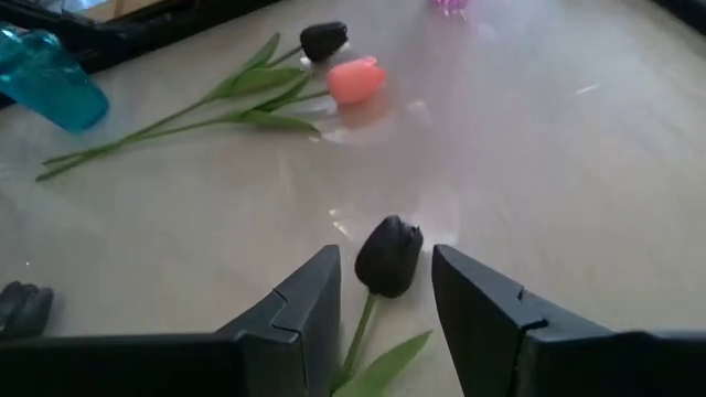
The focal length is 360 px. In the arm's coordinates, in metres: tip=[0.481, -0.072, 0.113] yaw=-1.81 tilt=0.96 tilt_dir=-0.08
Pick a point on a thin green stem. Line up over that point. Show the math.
Thin green stem: pixel (346, 369)
Spot straight below the gripper: (421, 336)
Gap right in the image: about -0.044 m
Gap up in the image: about -0.016 m
Image right, in the arm's axes = (cos(yaw), sin(yaw)) = (cos(-1.81), sin(-1.81)) = (-0.237, -0.972)
Image up, in the arm's axes = (-sin(yaw), cos(yaw)) = (0.972, -0.237)
Move = gap right * image right + gap up * image up = -0.044 * (-0.237, -0.972) + (-0.016) * (0.972, -0.237) = (-0.005, 0.047) m
Goal = tip + move = (0.481, -0.072) + (-0.005, 0.047) = (0.476, -0.025) m
Distance to move = sqrt((-0.005)^2 + 0.047^2) = 0.047 m
Lined up before the move (within 0.02 m)? 0.047 >= 0.02, so no
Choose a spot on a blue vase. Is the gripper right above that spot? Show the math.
Blue vase: pixel (45, 81)
Spot straight below the gripper: (421, 336)
Gap right in the image: about -0.321 m
Gap up in the image: about 0.225 m
Image right, in the arm's axes = (cos(yaw), sin(yaw)) = (cos(-1.81), sin(-1.81)) = (-0.237, -0.972)
Image up, in the arm's axes = (-sin(yaw), cos(yaw)) = (0.972, -0.237)
Move = gap right * image right + gap up * image up = -0.321 * (-0.237, -0.972) + 0.225 * (0.972, -0.237) = (0.295, 0.259) m
Goal = tip + move = (0.481, -0.072) + (0.295, 0.259) = (0.776, 0.187) m
Distance to move = sqrt(0.295^2 + 0.259^2) = 0.393 m
Lined up (within 0.02 m)? 0.393 >= 0.02, so no
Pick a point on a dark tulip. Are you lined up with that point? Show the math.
Dark tulip: pixel (388, 255)
Spot straight below the gripper: (421, 336)
Gap right in the image: about -0.014 m
Gap up in the image: about 0.039 m
Image right, in the arm's axes = (cos(yaw), sin(yaw)) = (cos(-1.81), sin(-1.81)) = (-0.237, -0.972)
Image up, in the arm's axes = (-sin(yaw), cos(yaw)) = (0.972, -0.237)
Move = gap right * image right + gap up * image up = -0.014 * (-0.237, -0.972) + 0.039 * (0.972, -0.237) = (0.041, 0.004) m
Goal = tip + move = (0.481, -0.072) + (0.041, 0.004) = (0.522, -0.068) m
Distance to move = sqrt(0.041^2 + 0.004^2) = 0.041 m
Lined up (within 0.02 m)? 0.041 >= 0.02, so no
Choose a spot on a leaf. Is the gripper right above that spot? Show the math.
Leaf: pixel (388, 360)
Spot straight below the gripper: (421, 336)
Gap right in the image: about -0.019 m
Gap up in the image: about -0.012 m
Image right, in the arm's axes = (cos(yaw), sin(yaw)) = (cos(-1.81), sin(-1.81)) = (-0.237, -0.972)
Image up, in the arm's axes = (-sin(yaw), cos(yaw)) = (0.972, -0.237)
Move = gap right * image right + gap up * image up = -0.019 * (-0.237, -0.972) + (-0.012) * (0.972, -0.237) = (-0.007, 0.021) m
Goal = tip + move = (0.481, -0.072) + (-0.007, 0.021) = (0.474, -0.051) m
Distance to move = sqrt((-0.007)^2 + 0.021^2) = 0.022 m
Lined up (within 0.02 m)? 0.022 >= 0.02, so no
